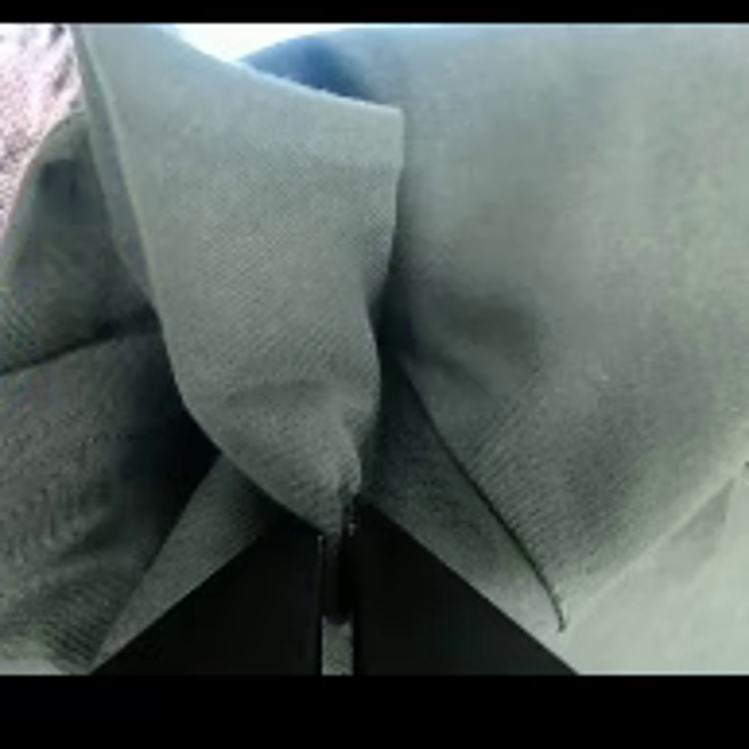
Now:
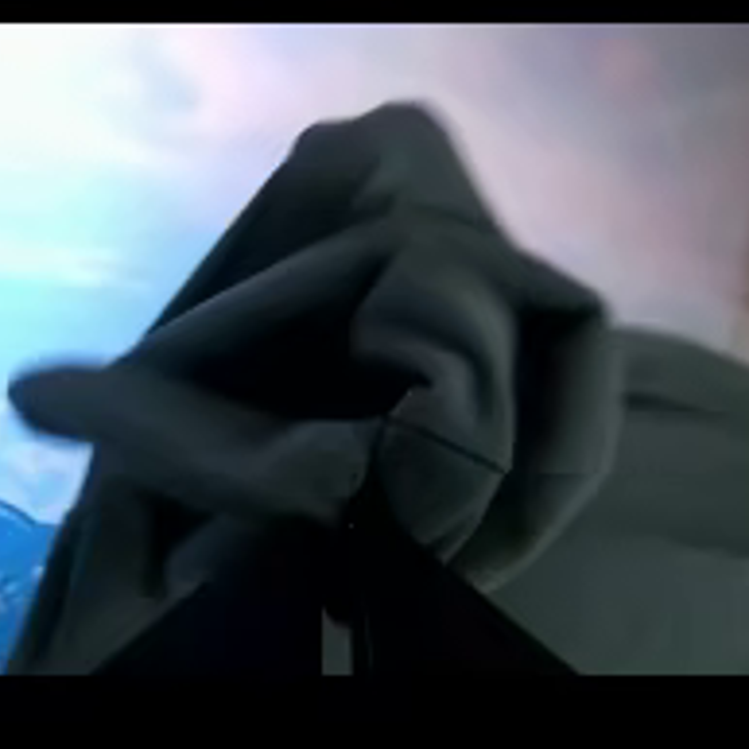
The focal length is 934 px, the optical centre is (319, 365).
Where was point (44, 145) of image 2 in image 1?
out of view
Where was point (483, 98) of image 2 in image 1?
out of view
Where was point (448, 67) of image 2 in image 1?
out of view
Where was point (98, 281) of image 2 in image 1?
out of view
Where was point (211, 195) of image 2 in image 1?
out of view
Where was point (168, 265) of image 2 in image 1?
out of view
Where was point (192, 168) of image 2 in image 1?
out of view
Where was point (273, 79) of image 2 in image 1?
out of view
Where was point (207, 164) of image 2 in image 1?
out of view
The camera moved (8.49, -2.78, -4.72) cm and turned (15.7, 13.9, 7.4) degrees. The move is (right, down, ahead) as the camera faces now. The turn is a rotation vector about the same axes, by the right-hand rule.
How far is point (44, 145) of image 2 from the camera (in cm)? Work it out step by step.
In image 1: out of view, so can't triangulate
Estimated depth ~ 29.2 cm
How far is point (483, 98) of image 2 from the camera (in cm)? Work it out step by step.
In image 1: out of view, so can't triangulate
Estimated depth ~ 39.1 cm
